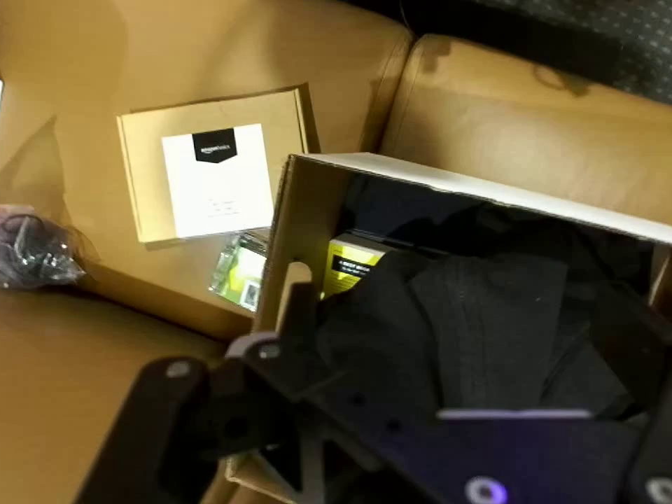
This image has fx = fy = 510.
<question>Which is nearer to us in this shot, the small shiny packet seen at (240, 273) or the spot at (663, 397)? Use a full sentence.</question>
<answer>Of the small shiny packet seen at (240, 273) and the spot at (663, 397), nearest the camera position is the spot at (663, 397).</answer>
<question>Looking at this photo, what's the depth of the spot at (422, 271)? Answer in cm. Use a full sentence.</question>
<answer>Looking through the camera, the spot at (422, 271) is about 49.6 cm away.</answer>
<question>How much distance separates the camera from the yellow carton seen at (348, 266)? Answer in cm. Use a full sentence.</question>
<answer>From where the picture was taken, the yellow carton seen at (348, 266) is about 61.5 cm away.</answer>
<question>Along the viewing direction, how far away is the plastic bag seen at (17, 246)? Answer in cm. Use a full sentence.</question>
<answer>From the viewpoint of this photo, the plastic bag seen at (17, 246) is 75.7 cm away.</answer>
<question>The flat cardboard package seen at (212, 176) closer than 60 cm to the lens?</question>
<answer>no</answer>
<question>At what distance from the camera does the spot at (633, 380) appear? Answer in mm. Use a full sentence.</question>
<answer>The range from the camera to the spot at (633, 380) is 135 mm.</answer>
